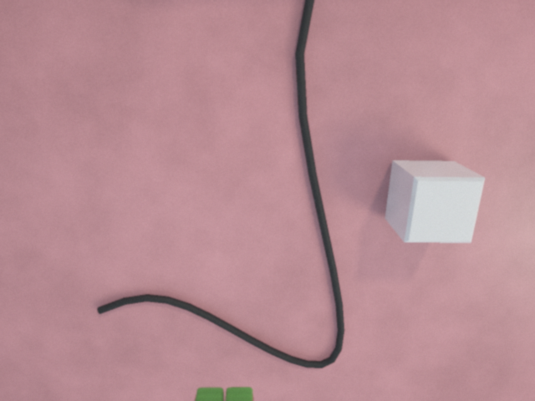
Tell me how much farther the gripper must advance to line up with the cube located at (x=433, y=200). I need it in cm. 8.5 cm
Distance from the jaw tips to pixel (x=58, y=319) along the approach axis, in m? 0.111 m
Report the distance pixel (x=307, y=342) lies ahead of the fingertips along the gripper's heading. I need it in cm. 11.2 cm
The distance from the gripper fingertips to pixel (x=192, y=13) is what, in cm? 16.0 cm
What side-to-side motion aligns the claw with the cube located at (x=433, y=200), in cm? 9.0 cm to the right
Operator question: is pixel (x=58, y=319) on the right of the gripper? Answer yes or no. no
